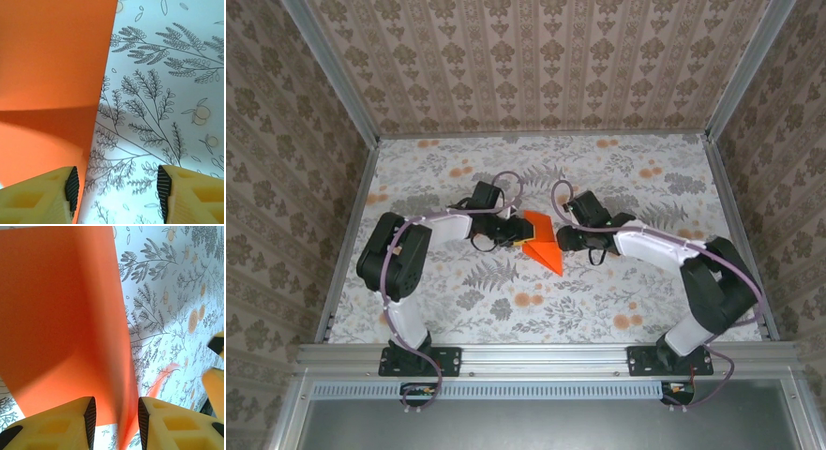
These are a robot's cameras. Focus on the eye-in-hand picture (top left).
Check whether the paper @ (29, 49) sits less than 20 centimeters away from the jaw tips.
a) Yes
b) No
a) Yes
